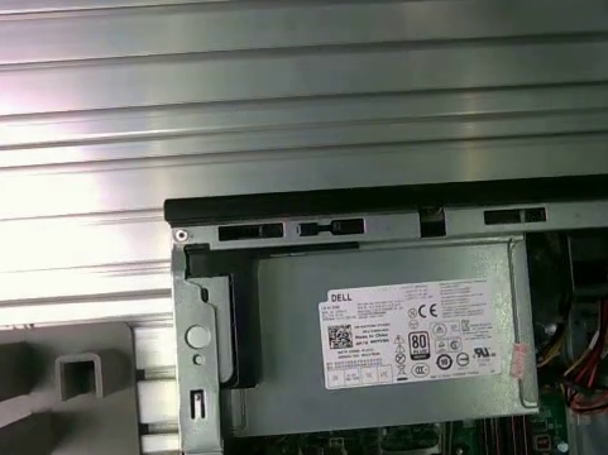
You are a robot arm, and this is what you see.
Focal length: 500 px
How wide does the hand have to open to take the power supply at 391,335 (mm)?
Probably around 80 mm.
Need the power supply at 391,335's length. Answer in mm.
About 118 mm.
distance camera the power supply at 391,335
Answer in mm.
It's about 216 mm away.
